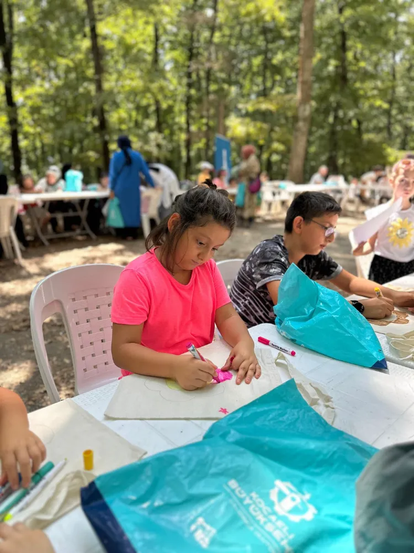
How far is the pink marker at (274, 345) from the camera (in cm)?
140.8
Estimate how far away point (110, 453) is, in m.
0.837
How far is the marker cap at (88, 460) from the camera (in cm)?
78.9
